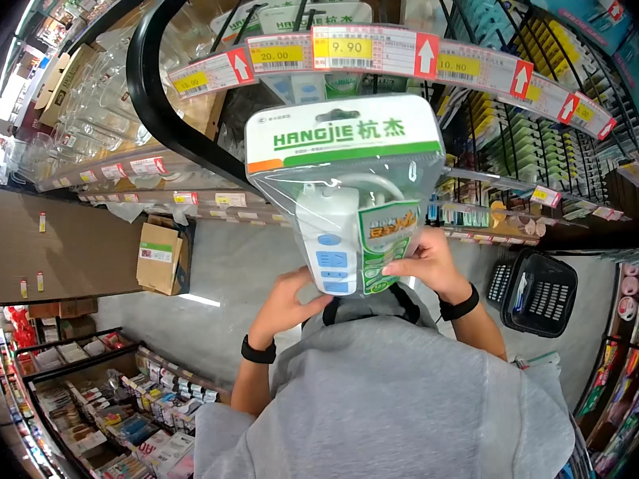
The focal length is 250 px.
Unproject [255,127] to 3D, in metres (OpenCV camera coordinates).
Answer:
(-0.049, -0.085, 0.169)

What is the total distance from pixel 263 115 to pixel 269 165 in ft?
0.138

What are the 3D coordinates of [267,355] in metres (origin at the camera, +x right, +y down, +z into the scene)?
(-0.081, 0.182, 0.352)

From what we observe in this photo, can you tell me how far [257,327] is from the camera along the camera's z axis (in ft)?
1.119

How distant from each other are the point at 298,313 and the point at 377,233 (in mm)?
194

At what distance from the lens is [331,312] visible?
46.1 centimetres

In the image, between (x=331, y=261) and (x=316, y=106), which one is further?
(x=331, y=261)

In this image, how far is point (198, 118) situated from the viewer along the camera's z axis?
0.304 meters

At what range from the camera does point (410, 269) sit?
26.3 cm

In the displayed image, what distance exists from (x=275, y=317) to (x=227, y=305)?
1.263 metres

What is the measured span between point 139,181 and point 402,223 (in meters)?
0.745

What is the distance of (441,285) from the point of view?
0.258 meters

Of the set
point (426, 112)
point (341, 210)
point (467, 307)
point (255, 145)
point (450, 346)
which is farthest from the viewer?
point (467, 307)

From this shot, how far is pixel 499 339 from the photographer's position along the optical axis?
0.978 ft

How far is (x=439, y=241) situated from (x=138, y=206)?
1.124 m

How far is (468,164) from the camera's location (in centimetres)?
66.7

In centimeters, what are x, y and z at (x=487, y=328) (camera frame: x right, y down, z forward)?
(25.6, 13.8, 29.4)

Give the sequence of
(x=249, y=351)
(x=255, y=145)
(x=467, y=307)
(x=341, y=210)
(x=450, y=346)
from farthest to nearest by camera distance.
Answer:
(x=249, y=351) → (x=467, y=307) → (x=450, y=346) → (x=341, y=210) → (x=255, y=145)

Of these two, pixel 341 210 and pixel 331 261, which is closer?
pixel 341 210

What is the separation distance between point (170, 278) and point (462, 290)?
5.082 ft

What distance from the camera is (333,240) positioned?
220mm

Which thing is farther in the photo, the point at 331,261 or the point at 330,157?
the point at 331,261

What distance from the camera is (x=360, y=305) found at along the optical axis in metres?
0.492
